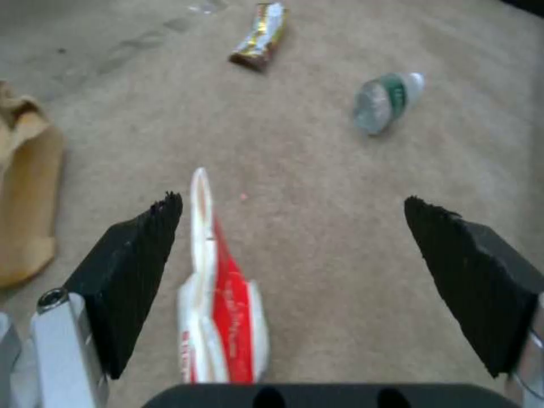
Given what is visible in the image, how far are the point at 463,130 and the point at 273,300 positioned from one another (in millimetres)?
450

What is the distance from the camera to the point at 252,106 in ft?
1.50

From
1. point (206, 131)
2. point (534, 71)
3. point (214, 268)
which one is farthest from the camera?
point (534, 71)

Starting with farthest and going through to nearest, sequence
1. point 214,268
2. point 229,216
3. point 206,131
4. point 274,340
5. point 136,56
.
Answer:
1. point 136,56
2. point 206,131
3. point 229,216
4. point 274,340
5. point 214,268

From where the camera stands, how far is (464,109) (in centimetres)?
54.2

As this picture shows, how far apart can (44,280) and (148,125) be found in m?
0.20

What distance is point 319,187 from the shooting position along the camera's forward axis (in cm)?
38.3

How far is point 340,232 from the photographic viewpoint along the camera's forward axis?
34.7 cm

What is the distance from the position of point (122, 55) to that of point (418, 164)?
20.66 inches

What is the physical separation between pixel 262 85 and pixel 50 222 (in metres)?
0.35

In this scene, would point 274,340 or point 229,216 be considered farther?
point 229,216

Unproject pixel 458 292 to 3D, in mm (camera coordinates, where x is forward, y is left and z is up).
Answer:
(95, -65, -23)

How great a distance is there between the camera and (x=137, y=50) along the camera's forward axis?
50.2 cm

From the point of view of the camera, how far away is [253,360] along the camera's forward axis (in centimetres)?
23.0

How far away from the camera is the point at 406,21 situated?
74.1 centimetres

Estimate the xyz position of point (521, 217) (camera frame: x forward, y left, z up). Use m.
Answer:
(0.403, -0.368, -0.014)

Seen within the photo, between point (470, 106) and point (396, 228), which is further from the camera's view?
point (470, 106)

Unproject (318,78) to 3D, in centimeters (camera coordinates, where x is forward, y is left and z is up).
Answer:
(53.1, -9.0, 18.4)

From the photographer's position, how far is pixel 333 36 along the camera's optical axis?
635 millimetres

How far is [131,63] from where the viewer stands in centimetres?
47.9

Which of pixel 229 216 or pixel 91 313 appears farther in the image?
pixel 229 216

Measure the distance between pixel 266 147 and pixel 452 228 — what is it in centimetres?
33.0

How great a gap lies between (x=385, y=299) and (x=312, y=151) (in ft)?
0.63
